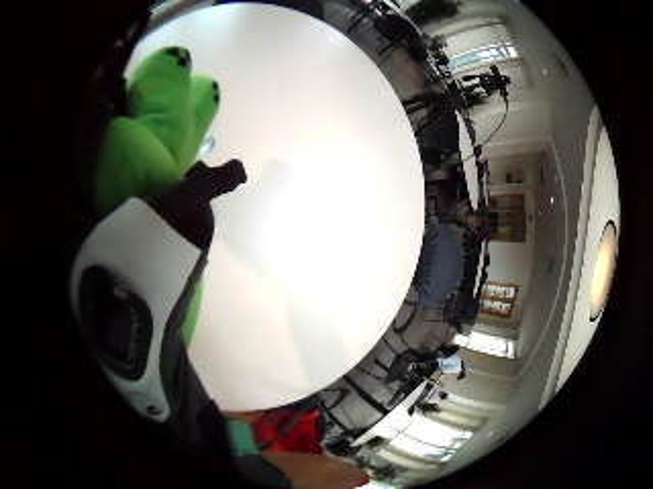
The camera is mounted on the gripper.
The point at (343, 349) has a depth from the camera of 31.8 cm.
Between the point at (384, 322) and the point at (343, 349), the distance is 15.4 cm.
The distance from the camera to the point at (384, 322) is 40.2 cm.
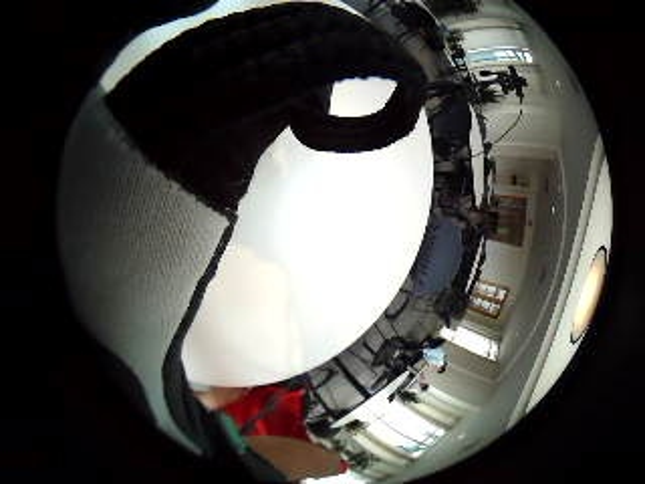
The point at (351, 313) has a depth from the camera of 34.8 cm.
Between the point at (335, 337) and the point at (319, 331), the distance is 6.3 cm.
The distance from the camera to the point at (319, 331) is 30.7 cm.
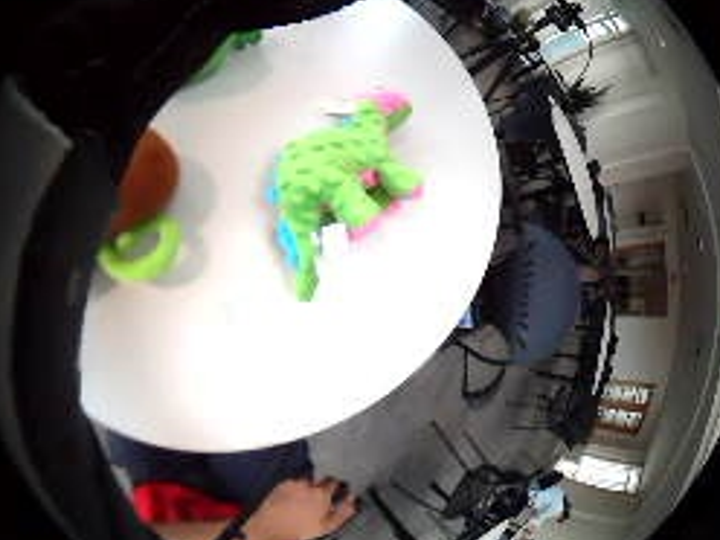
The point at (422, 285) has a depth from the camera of 30.8 cm.
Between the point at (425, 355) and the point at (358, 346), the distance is 11.1 cm.
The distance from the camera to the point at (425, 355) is 29.7 cm.
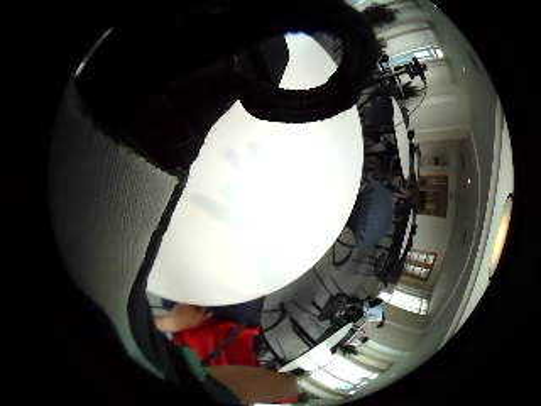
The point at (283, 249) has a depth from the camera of 33.2 cm.
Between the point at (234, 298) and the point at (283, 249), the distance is 19.7 cm.
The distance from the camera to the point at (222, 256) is 26.3 cm.
